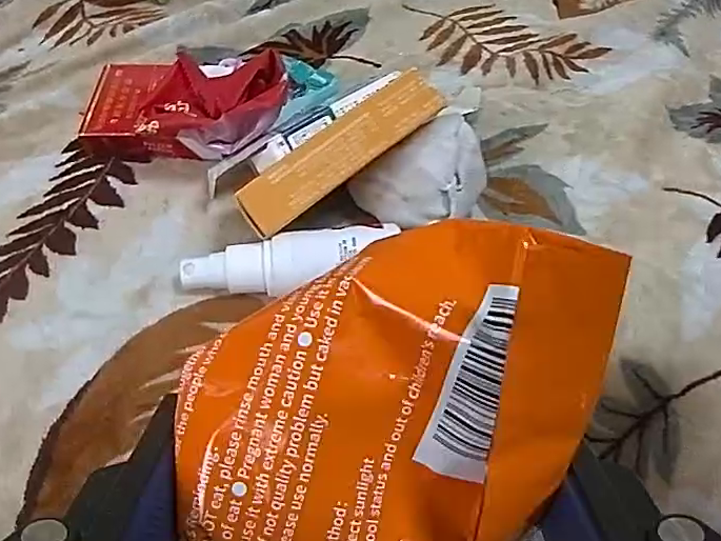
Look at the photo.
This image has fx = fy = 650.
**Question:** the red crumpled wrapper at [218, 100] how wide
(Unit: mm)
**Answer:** 61 mm.

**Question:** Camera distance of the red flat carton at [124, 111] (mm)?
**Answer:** 356 mm.

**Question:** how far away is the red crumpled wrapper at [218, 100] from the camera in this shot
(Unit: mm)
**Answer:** 332 mm.

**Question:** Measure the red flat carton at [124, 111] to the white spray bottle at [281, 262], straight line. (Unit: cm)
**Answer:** 15.5 cm.

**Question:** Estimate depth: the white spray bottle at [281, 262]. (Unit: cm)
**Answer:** 27.9 cm.

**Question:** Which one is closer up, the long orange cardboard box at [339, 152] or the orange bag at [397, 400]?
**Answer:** The orange bag.

